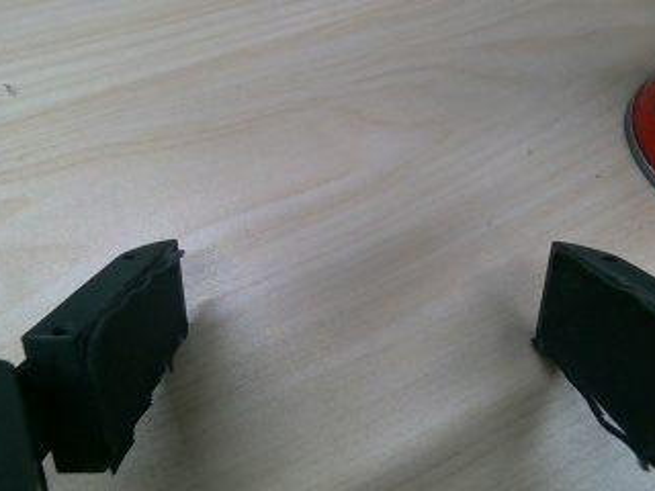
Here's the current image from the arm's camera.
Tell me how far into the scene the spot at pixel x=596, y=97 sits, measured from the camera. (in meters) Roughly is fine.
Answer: 0.14 meters
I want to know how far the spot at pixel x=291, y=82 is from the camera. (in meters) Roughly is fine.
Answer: 0.14 meters
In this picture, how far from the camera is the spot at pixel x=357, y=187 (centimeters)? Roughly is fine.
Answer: 12 centimeters
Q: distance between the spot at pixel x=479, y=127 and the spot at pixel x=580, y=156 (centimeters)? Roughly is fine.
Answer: 3 centimeters
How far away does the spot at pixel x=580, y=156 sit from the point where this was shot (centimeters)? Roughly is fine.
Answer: 13 centimeters
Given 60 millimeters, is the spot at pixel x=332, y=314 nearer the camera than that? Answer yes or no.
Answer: no
